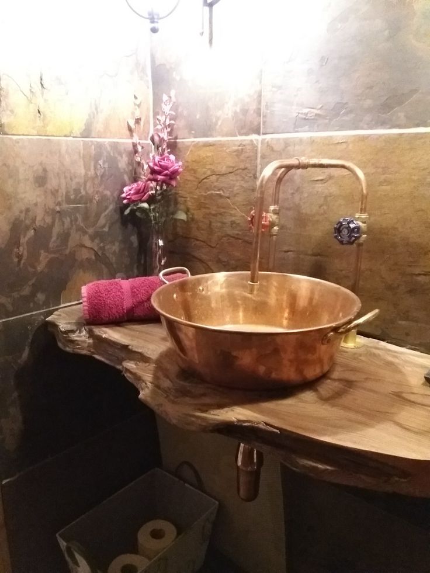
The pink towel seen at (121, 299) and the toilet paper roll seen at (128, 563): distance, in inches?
About 25.5 inches apart.
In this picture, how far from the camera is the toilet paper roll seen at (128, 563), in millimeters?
Approximately 1600 millimeters.
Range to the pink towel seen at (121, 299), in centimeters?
Roughly 142.6 centimeters.
